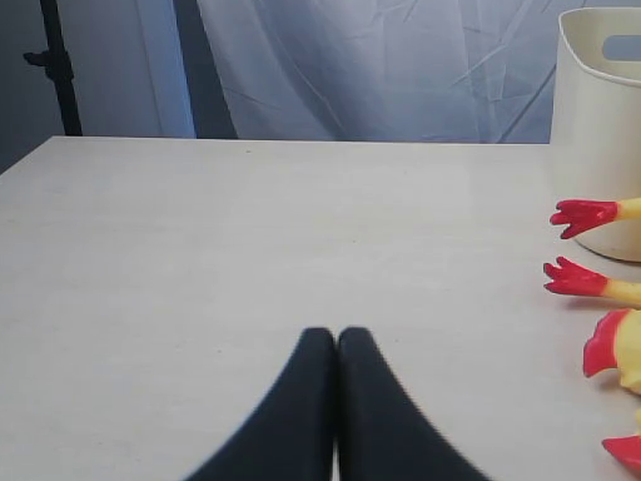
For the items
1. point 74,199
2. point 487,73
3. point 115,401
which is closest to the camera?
point 115,401

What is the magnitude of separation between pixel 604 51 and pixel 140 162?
19.69 inches

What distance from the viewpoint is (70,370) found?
404 millimetres

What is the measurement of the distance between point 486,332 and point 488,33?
477 millimetres

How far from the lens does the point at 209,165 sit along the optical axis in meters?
0.658

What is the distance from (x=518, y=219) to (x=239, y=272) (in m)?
0.245

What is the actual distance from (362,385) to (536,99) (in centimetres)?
77.4

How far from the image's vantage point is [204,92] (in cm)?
101.0

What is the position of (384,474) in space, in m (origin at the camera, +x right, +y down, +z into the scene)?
(0.007, 0.026, 0.071)

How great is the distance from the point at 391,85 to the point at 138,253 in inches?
18.34

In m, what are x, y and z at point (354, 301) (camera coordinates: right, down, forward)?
(0.025, 0.044, 0.450)

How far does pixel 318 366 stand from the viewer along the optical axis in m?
0.099

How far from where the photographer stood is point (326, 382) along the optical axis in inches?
3.72

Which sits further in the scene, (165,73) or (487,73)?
(165,73)

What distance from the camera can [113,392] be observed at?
0.385 m

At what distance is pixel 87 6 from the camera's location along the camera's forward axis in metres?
0.918

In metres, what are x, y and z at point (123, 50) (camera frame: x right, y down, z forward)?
(-0.317, -0.305, 0.988)

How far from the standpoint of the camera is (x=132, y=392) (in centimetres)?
38.5

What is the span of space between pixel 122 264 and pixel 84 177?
0.620ft

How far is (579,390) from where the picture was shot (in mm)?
370

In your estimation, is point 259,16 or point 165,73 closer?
point 259,16

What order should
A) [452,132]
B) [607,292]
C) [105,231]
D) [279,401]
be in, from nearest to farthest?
[279,401] < [607,292] < [105,231] < [452,132]
